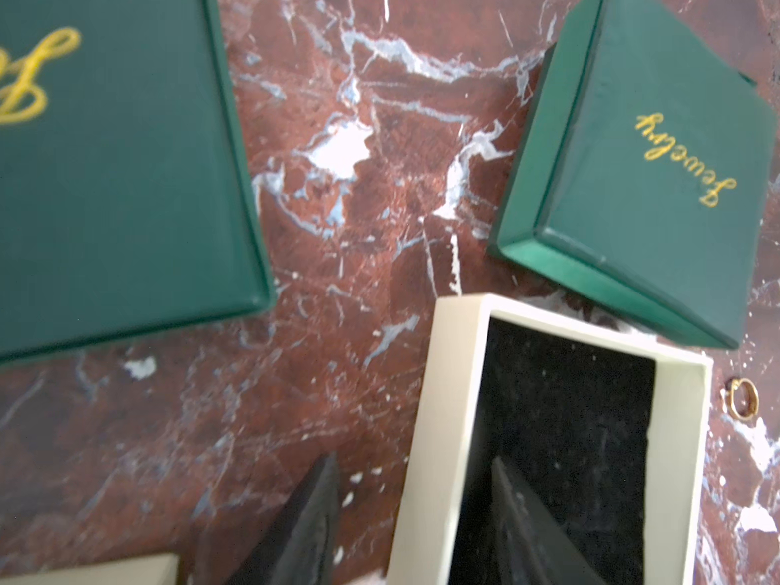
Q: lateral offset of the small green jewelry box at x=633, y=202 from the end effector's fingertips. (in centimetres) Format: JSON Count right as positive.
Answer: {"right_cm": 6.1}
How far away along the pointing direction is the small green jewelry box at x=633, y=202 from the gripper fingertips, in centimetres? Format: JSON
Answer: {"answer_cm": 3.2}
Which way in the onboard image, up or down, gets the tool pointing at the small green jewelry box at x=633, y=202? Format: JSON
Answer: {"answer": "up"}
